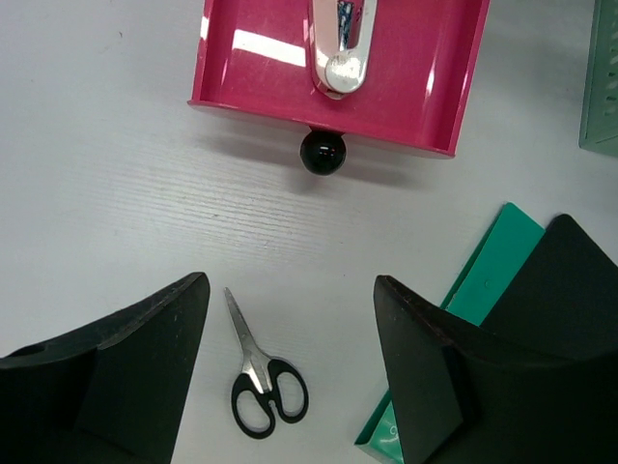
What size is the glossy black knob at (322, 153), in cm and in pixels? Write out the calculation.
True span ≈ 2.9 cm
Opposite edges: (318, 174), (327, 132)
Span in the image = √((327 - 318)² + (174 - 132)²) = 43 px
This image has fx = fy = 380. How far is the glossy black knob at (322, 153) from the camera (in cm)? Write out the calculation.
Depth = focal length × true span / span in the image = 380 × 2.9 / 43 = 25.6 cm
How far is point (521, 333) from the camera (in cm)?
32.3
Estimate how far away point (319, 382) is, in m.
0.300
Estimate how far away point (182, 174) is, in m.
0.292
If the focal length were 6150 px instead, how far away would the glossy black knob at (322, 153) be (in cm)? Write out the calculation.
Depth = focal length × true span / span in the image = 6150 × 2.9 / 43 = 414.8 cm
